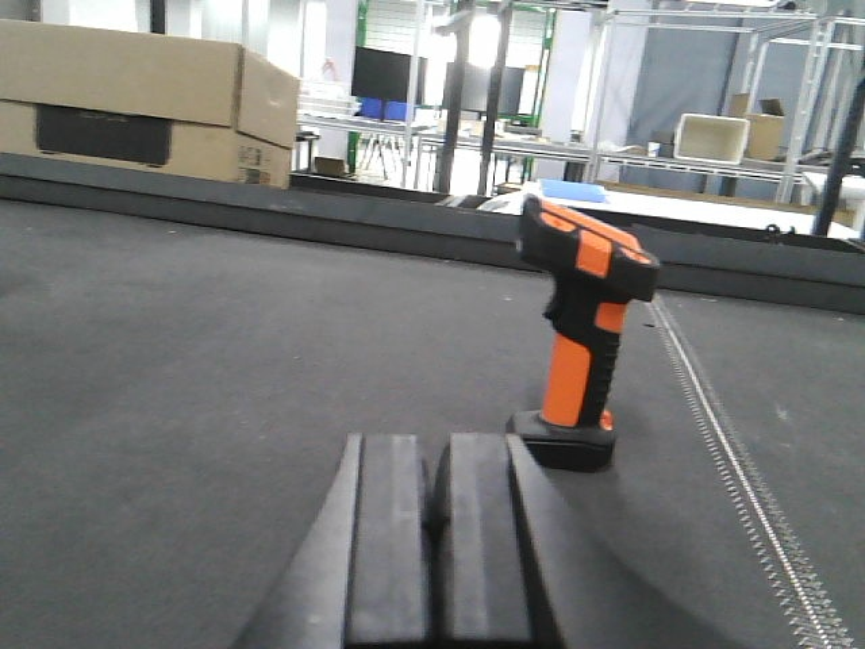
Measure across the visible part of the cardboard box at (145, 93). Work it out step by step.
Actual size ≈ 20.8 cm
Edges: (137, 167), (152, 34)
Size in pixels = √((152 − 137)² + (167 − 34)²) = 134 px
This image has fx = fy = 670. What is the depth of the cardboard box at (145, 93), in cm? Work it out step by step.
Depth = focal length × actual size ÷ size in pixels = 670 × 20.8 ÷ 134 = 104.0 cm
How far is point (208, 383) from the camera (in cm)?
55.2
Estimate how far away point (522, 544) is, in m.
0.088
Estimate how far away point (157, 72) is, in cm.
105.8
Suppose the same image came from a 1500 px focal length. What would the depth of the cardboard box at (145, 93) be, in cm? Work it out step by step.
Depth = focal length × actual size ÷ size in pixels = 1500 × 20.8 ÷ 134 = 232.8 cm
